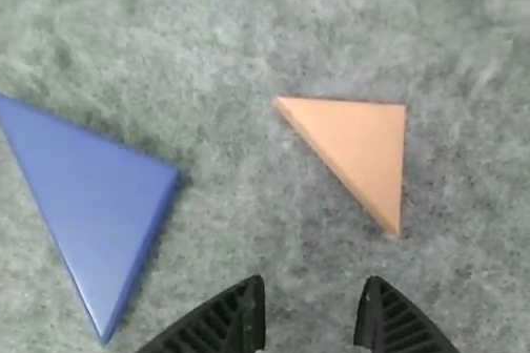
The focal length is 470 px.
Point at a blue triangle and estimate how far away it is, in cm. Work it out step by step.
Location: (93, 201)
Edge pixels: (44, 218), (163, 163)
Apparent size = √((163 − 44)² + (218 − 163)²) = 131 px
Real size ≈ 3.1 cm
Depth = focal length × real size / apparent size = 470 × 3.1 / 131 = 11.1 cm
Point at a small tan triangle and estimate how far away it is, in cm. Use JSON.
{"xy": [354, 152], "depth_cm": 12.2}
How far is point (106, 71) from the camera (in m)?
0.123
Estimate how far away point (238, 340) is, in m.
0.107
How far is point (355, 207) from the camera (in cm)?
13.2
